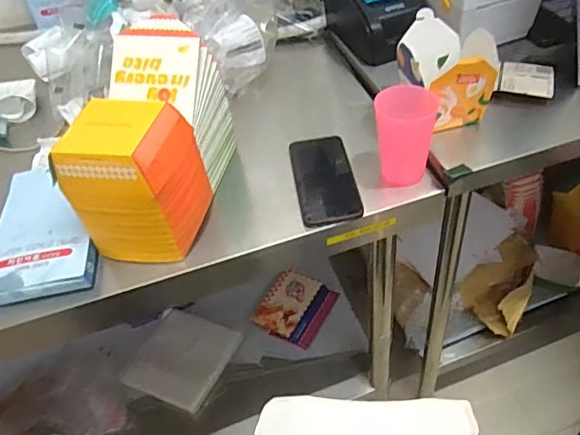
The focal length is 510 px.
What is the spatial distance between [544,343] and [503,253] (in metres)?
0.261

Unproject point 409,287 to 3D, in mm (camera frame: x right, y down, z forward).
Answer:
(275, 161, 1136)

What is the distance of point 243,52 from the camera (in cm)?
79.8

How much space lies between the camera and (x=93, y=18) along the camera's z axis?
32.18 inches

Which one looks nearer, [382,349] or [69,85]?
[69,85]

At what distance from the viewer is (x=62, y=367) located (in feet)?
3.920

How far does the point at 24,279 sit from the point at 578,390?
3.903 ft

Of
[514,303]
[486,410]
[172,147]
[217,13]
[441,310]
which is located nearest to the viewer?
[172,147]

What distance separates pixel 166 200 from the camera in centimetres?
56.2

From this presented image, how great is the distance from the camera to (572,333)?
46.58 inches

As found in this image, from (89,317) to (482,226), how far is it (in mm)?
935

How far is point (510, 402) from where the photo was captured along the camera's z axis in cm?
120.3

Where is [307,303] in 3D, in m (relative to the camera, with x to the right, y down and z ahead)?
(0.048, 0.213, 1.259)

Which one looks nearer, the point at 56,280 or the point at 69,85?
the point at 56,280

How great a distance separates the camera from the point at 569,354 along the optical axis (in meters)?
1.179

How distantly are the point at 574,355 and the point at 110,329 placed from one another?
44.05 inches

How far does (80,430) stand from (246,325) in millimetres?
394

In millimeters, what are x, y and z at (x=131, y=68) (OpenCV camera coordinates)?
(-185, -177, 639)

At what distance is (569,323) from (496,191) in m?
0.383

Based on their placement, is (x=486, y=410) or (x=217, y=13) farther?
(x=486, y=410)

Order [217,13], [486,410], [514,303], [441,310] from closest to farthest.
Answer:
[217,13] → [441,310] → [514,303] → [486,410]

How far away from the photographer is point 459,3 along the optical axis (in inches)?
30.09

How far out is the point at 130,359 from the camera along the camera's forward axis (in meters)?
1.230
